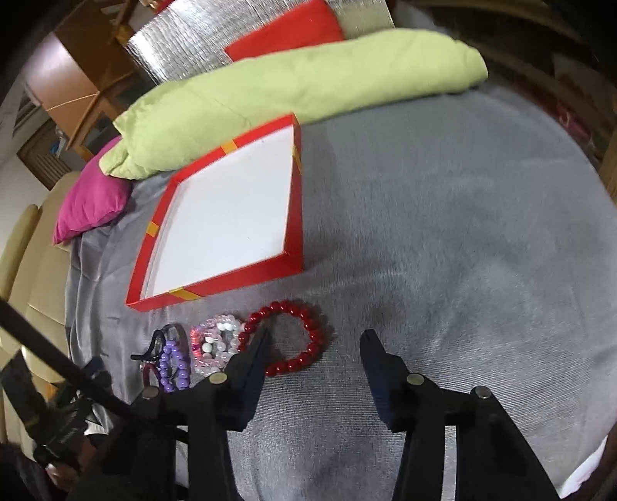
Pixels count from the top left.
- viewer distance to the surface at <456, 208>: 17.2 cm
- the surface at <210, 190> camera range: 32.7 cm
- distance between the surface at <208, 407> and the surface at <221, 293>: 17.1 cm
- depth to the surface at <221, 293>: 22.2 cm
- deeper object, the surface at <178, 251> vs the surface at <509, 348>: The surface at <178, 251>
